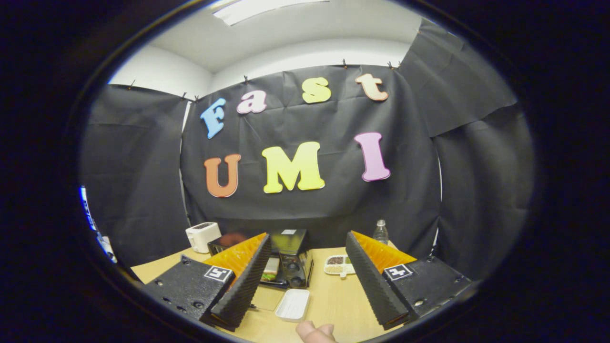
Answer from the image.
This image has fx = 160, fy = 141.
Compute the depth of point x=235, y=182 in camera coordinates. In inches, please. Round it. 35
Let me know whether the sandwich seen at x=270, y=275 is farther from the camera than 30in. Return a boolean. false
how far between the oven seen at x=292, y=257 and the divided dish seen at x=337, y=265
In inches, please. Round it. 10
Next, the distance between point x=235, y=182 and the sandwich seen at x=270, y=275. In inches, please. Round it. 27
Estimate the real-world distance between point x=302, y=75 and point x=305, y=119. In inches, please. Round it. 19
Verify: the divided dish seen at x=337, y=265 has smaller depth from the camera than point x=267, y=284. Return a boolean. false
Does point x=325, y=150 appear closer to the camera than the oven seen at x=292, y=257 in this picture? Return a boolean. false
